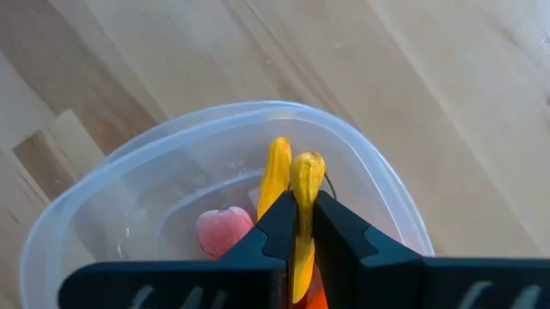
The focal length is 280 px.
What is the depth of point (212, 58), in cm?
16.1
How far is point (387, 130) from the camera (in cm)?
16.5
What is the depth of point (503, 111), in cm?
16.6
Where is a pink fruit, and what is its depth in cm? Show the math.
Position in the image: (224, 226)
Edge pixels: (200, 245), (240, 209)
Size in pixels = √((240 - 200)² + (245 - 209)²) = 54 px
Physical size ≈ 2.8 cm
Depth = focal length · physical size / size in pixels = 280 · 2.8 / 54 = 14.5 cm
